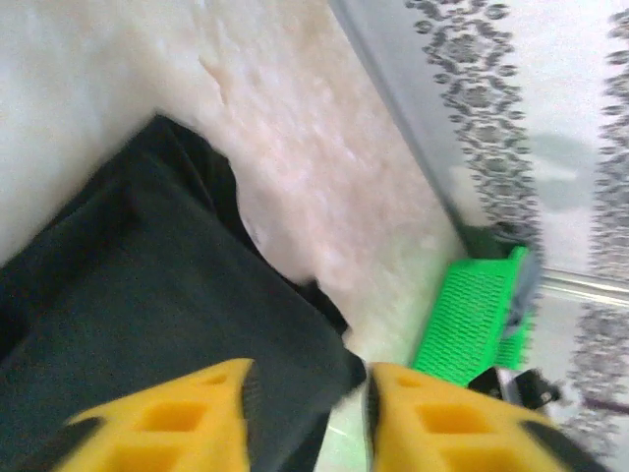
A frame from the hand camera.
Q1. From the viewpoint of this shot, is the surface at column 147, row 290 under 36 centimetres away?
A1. yes

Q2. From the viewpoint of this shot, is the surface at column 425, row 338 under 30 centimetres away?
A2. no

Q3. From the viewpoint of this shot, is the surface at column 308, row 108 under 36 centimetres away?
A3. yes

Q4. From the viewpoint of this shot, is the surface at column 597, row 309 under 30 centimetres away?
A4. no

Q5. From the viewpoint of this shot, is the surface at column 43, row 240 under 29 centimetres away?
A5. yes

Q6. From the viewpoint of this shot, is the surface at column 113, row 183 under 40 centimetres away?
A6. yes

